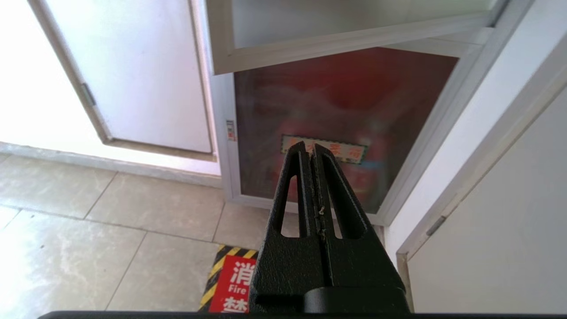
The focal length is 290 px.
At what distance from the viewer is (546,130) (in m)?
0.521

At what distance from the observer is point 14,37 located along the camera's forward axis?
1.025 m

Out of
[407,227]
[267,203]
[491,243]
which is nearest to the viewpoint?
[491,243]

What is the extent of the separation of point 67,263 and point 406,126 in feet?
4.552

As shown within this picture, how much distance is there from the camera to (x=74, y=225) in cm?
127.3

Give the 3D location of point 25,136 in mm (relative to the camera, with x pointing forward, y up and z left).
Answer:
(1416, 117, 1301)

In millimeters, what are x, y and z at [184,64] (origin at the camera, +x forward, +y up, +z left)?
(1049, 347, 372)

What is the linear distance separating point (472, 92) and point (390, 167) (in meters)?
0.340

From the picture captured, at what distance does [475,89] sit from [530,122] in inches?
7.07

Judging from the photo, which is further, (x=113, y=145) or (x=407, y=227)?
(x=113, y=145)

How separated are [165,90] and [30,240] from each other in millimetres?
877

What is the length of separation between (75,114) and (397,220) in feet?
4.723

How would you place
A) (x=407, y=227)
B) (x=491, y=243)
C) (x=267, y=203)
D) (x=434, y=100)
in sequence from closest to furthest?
(x=491, y=243)
(x=434, y=100)
(x=407, y=227)
(x=267, y=203)

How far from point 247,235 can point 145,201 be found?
533 millimetres

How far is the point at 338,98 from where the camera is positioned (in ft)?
2.649

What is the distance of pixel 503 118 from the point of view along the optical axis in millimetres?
602

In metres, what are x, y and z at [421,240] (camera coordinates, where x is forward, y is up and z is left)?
(0.933, -0.263, -0.437)

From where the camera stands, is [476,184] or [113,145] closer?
[476,184]

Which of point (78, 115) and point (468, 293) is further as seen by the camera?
point (78, 115)

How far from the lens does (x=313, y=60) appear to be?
740mm

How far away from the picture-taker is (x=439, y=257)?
818 millimetres

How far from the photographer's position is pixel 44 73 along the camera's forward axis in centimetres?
112.2

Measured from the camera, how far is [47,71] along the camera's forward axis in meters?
1.114
